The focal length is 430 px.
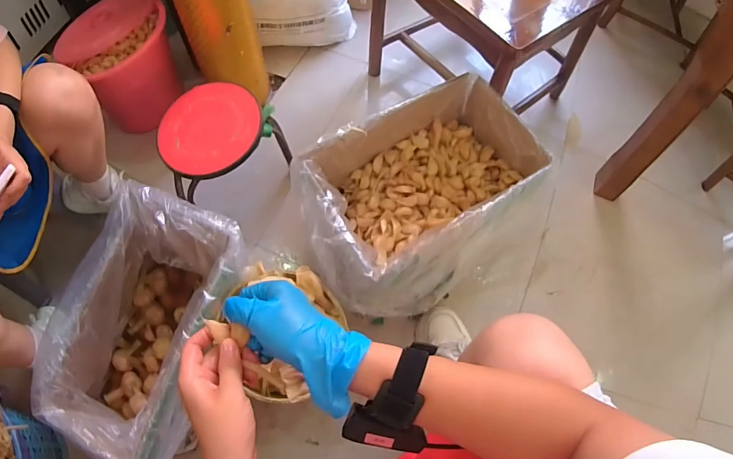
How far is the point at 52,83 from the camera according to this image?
1.620ft

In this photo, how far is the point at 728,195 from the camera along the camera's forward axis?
3.184 ft

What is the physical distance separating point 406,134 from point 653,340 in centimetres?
72.6

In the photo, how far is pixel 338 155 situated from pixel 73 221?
2.331ft

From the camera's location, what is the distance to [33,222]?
59.4 cm

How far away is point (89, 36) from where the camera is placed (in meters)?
0.826

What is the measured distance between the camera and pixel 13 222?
1.872 feet

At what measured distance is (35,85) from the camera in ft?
1.566

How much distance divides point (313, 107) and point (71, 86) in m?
0.679

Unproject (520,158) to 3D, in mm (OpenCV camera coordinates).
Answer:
(287, -129, 763)

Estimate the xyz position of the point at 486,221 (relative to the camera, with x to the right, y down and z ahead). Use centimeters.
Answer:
(19.0, -1.0, 67.2)

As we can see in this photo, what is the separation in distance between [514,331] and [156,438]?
20.28 inches

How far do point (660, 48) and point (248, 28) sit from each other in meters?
1.253

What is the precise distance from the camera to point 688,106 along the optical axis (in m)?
0.630

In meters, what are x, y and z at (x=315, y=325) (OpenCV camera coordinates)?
(-0.040, 0.077, 0.338)

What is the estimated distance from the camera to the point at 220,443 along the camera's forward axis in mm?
296

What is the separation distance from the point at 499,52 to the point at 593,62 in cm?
65.0

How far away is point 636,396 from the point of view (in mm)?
768
